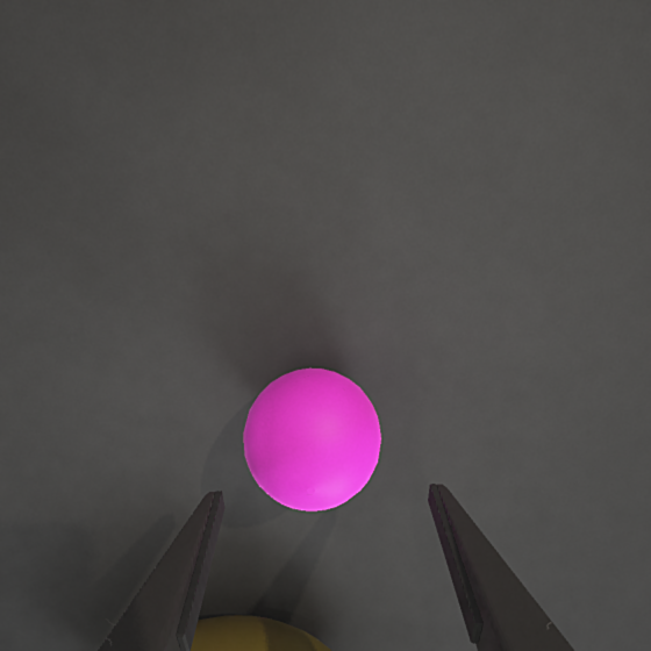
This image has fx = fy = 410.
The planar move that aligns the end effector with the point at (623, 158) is 7.8 centimeters right and 8.1 centimeters up.
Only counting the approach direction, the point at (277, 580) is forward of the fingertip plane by 3.7 centimeters.
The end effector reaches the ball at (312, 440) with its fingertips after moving 0.4 centimeters left, 1.9 centimeters up and 0.0 centimeters forward.
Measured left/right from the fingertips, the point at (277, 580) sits 2.1 centimeters left.
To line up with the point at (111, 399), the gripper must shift left.
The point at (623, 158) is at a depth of 10.6 centimeters.
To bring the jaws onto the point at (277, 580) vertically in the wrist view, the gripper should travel 9.2 centimeters down.
